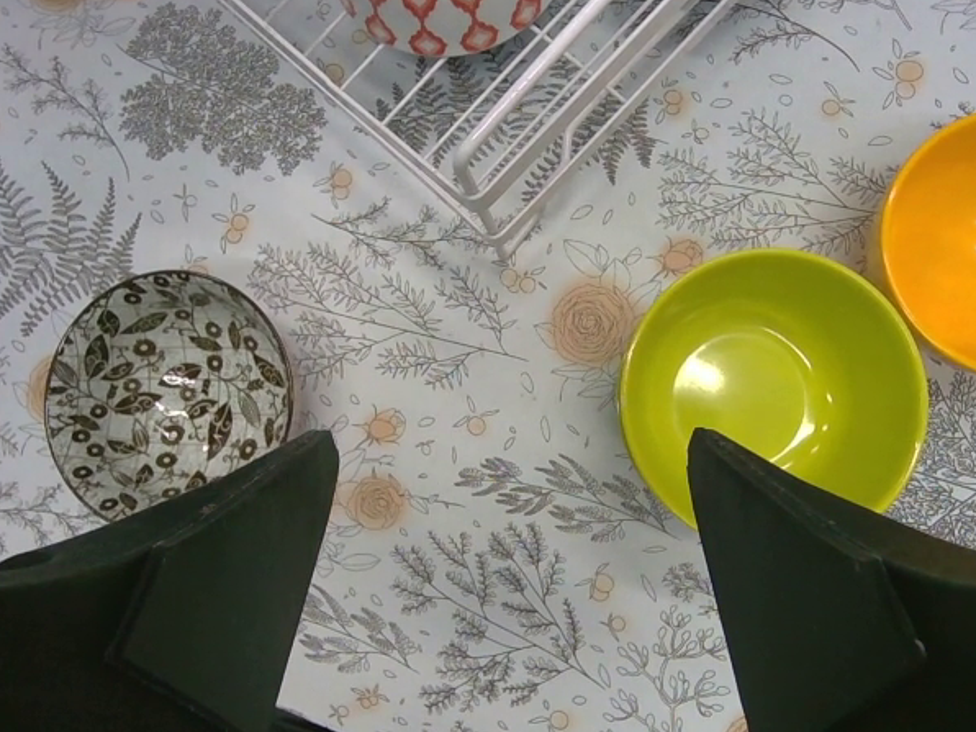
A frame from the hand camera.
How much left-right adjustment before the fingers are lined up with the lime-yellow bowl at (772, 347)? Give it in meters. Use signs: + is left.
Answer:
-0.112
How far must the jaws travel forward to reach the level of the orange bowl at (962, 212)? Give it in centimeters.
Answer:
15.6
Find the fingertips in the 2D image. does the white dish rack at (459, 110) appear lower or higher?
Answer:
higher
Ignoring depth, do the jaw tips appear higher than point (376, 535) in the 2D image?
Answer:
yes
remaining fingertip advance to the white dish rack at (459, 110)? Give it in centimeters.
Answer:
23.9
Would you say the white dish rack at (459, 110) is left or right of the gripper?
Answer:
left
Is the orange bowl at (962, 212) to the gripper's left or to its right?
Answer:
right
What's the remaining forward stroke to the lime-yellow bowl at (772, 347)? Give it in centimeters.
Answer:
10.4
